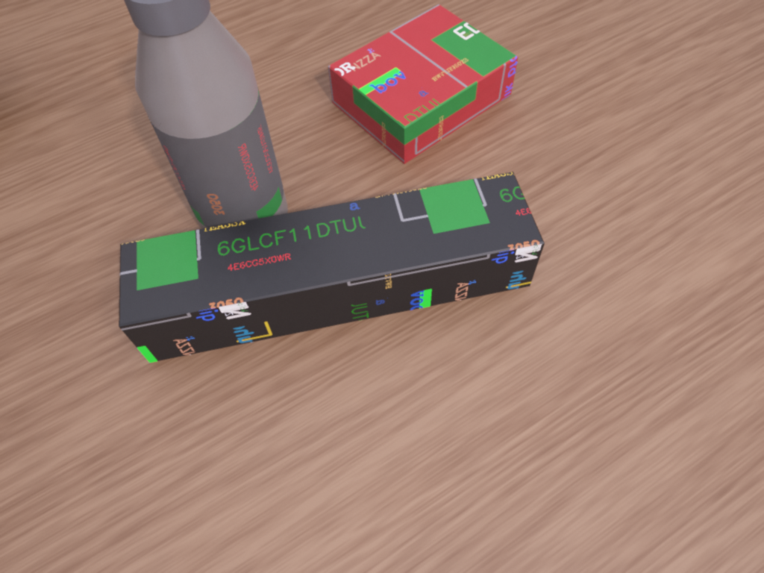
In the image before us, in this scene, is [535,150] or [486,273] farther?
[535,150]

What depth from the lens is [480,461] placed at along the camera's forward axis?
26.4 centimetres

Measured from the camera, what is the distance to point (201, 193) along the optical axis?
28.9cm

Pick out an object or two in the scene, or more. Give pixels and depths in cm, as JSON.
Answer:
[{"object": "box", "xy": [421, 81], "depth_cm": 34.9}]

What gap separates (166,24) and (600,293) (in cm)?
23.0

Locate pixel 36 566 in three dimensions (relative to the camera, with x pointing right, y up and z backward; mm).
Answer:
(-141, -114, -247)

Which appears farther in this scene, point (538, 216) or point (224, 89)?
point (538, 216)

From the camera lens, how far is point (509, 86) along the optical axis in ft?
1.232

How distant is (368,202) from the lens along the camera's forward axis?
0.291 meters

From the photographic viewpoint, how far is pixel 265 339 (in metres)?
0.298

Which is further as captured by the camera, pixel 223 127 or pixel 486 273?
pixel 486 273

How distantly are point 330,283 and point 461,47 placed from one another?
0.186 metres

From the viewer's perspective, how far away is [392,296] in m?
0.288

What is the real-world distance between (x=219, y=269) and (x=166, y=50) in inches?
3.67

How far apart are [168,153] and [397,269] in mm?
117

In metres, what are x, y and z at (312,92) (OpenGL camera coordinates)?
(-0.045, 0.125, -0.391)

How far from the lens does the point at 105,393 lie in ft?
0.938

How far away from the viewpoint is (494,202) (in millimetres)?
289
